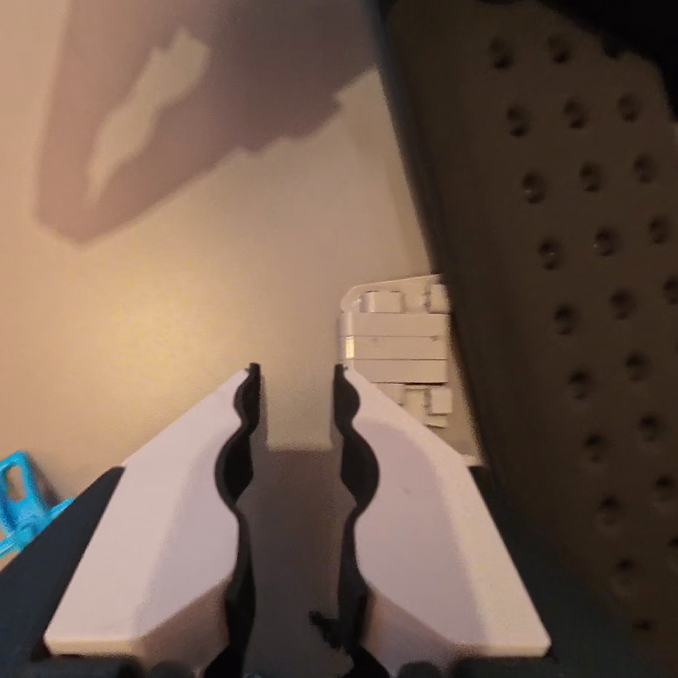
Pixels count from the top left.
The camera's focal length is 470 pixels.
What's the extra depth of the spot at column 575, row 48 beyond the spot at column 615, row 583? Use millimetres.
Answer: 28
Tell me how far into the scene the spot at column 654, row 276 sits, measured from the camera. Use millimetres.
Answer: 180
Work out how far the spot at column 188, row 21 is from the camera's viewpoint. Use millimetres.
Answer: 179
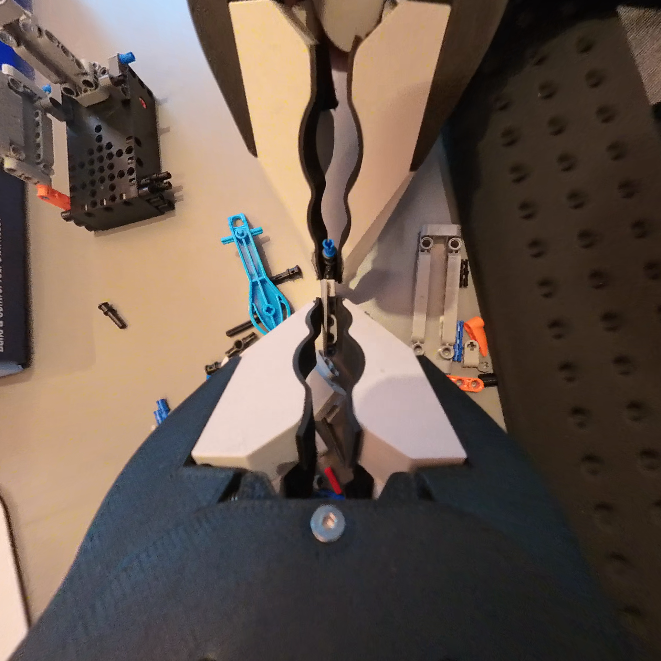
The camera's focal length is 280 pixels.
What's the extra depth of the spot at column 614, row 504 beyond the spot at column 275, row 125? Use millimetres.
Answer: 28
Tell me how far into the scene the spot at column 435, row 453 sits, measured from the camera. Use millimetres.
Answer: 65
Work out how far the spot at column 306, row 341 is from the camera's viewpoint. Use millimetres.
Answer: 101
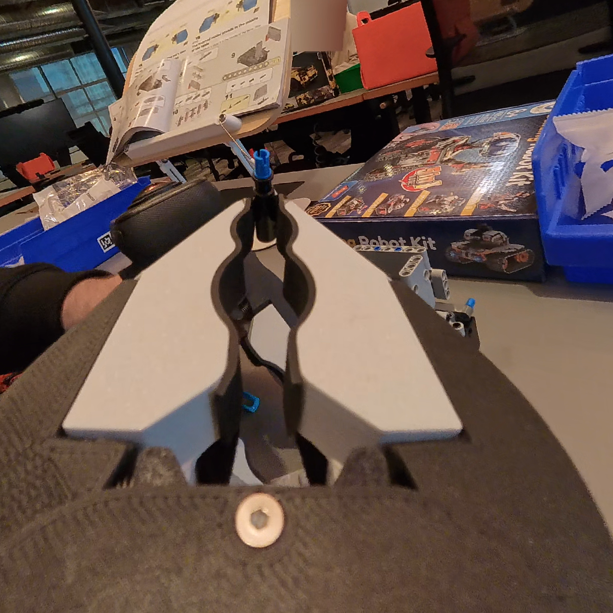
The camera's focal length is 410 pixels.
What's the extra depth of the spot at column 538, row 117 beyond the spot at column 55, row 358? Use millimetres.
Answer: 389
Tell me how far into the scene the spot at column 233, row 213 sits, measured from the camera. Use millimetres.
Answer: 115
Work out how far the spot at column 402, row 183 is from the camera's viewpoint. Use millimetres.
Answer: 418
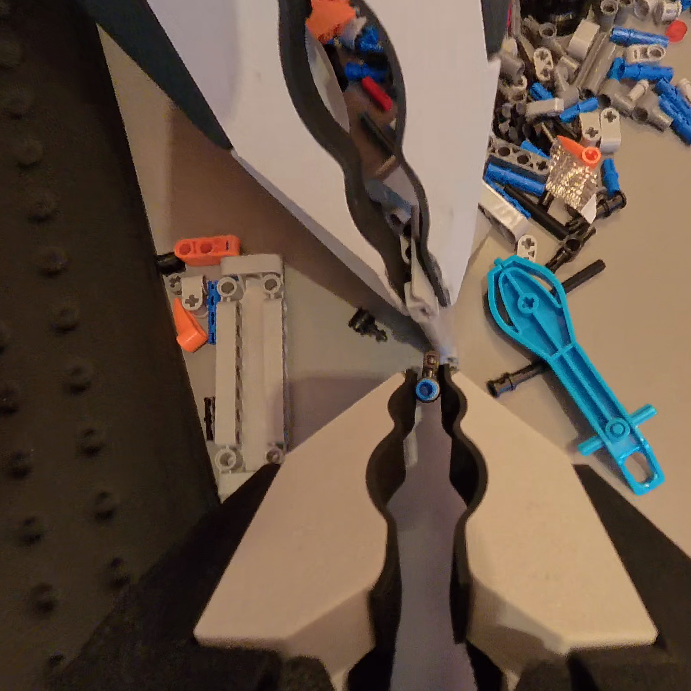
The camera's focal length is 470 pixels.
What's the extra depth of the spot at column 95, row 91 beyond the spot at column 436, row 32? Use millimetres.
Answer: 123
Tell me how far into the scene the spot at column 412, row 87 sits, measured from the camera. Use millimetres.
Answer: 108
Work out how far the spot at column 569, row 494 is from the camera's viewpoint. Use millimetres.
Answer: 78
